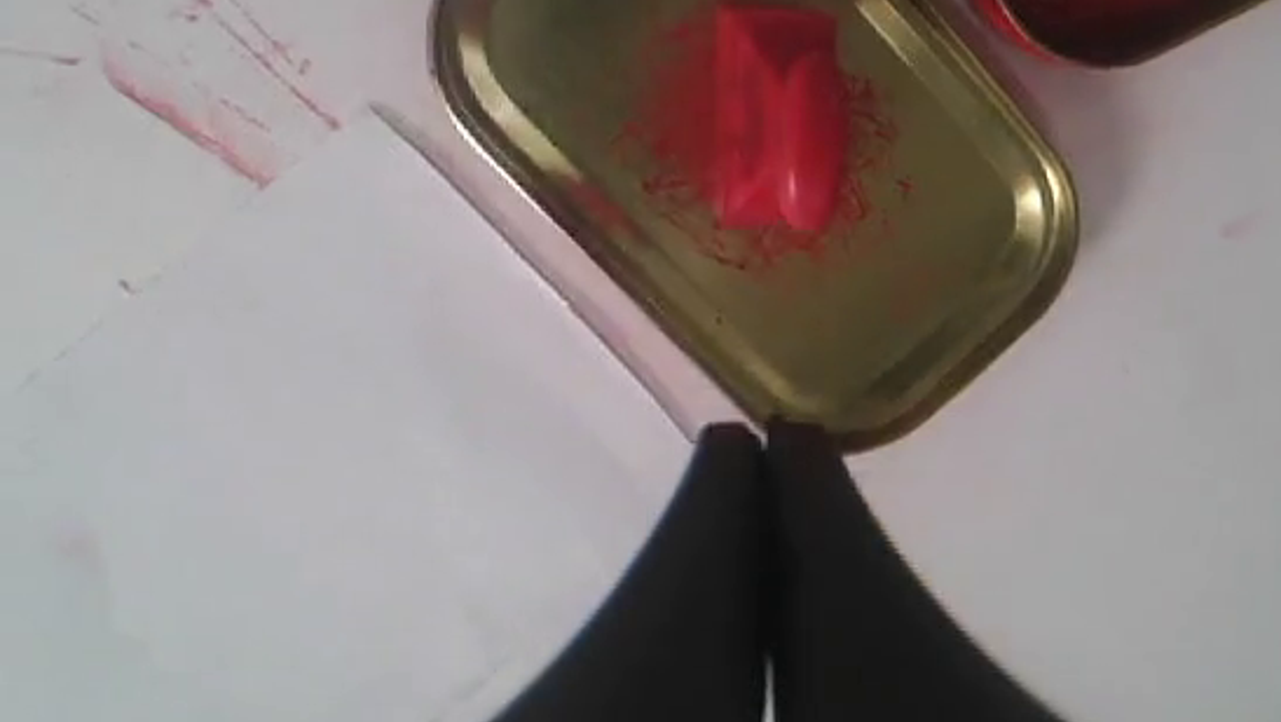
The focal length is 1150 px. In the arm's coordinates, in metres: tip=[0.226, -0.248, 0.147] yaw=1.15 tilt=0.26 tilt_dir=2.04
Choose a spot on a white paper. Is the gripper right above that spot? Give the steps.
White paper: pixel (331, 488)
Where the gripper would land: (653, 254)
Offset right in the image ≈ -0.067 m
Offset up in the image ≈ -0.048 m
Image right, in the arm's axes = (cos(yaw), sin(yaw)) = (cos(1.15), sin(1.15)) = (0.408, 0.913)
Image up, in the arm's axes = (-sin(yaw), cos(yaw)) = (-0.913, 0.408)
Move = offset right × image right + offset up × image up = -0.067 × (0.408, 0.913) + (-0.048) × (-0.913, 0.408) = (0.016, -0.081) m
New position = tip + move = (0.226, -0.248) + (0.016, -0.081) = (0.242, -0.329) m
Length of the move = √(0.016² + (-0.081)²) = 0.083 m
Lined up (within 0.02 m)? 0.083 ≥ 0.02, so no
